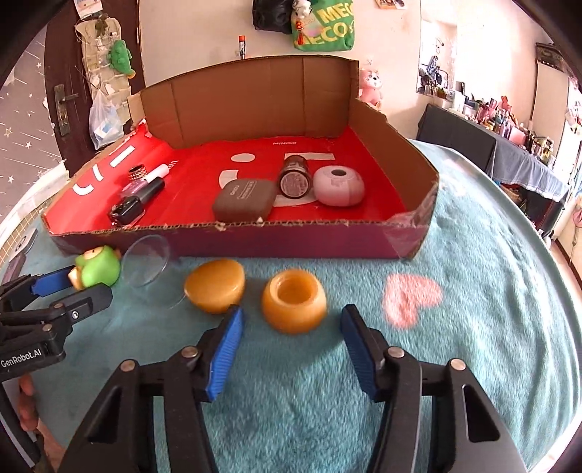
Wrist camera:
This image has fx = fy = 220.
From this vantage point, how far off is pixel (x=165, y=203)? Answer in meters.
0.204 meters.
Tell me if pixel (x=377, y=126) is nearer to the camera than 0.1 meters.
No.
